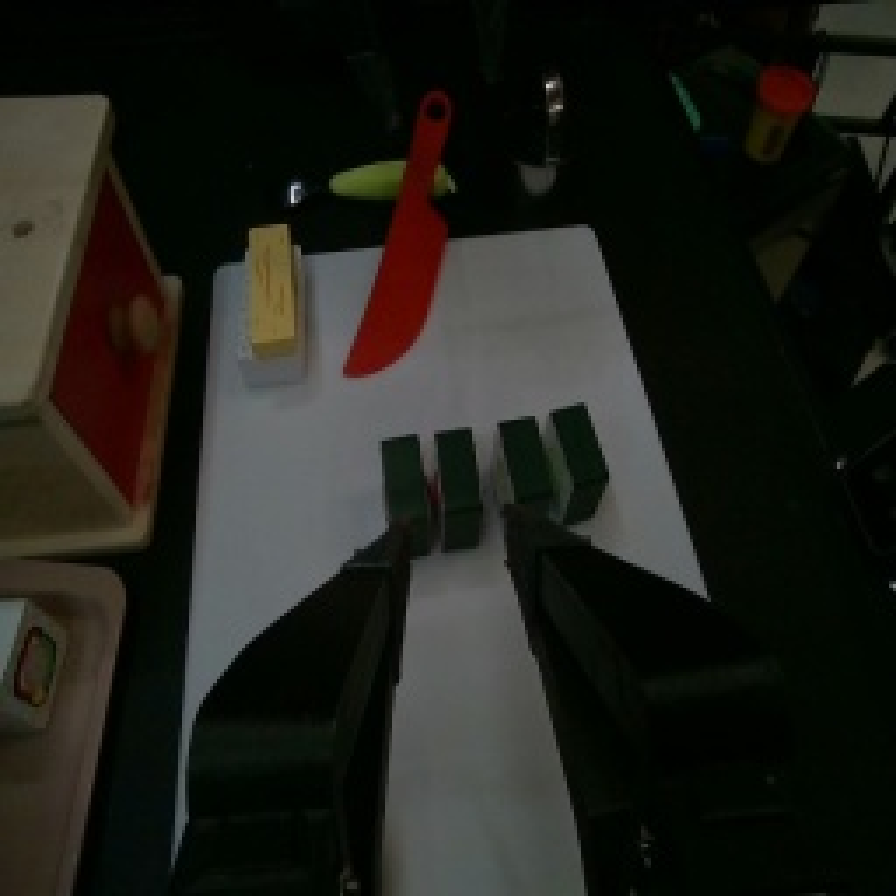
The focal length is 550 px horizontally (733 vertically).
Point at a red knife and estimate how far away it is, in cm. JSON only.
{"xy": [400, 257], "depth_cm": 37.0}
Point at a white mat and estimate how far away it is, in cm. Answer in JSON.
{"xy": [614, 379], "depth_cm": 33.9}
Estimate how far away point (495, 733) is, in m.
0.26
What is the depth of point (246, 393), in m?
0.33
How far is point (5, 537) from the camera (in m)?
0.28
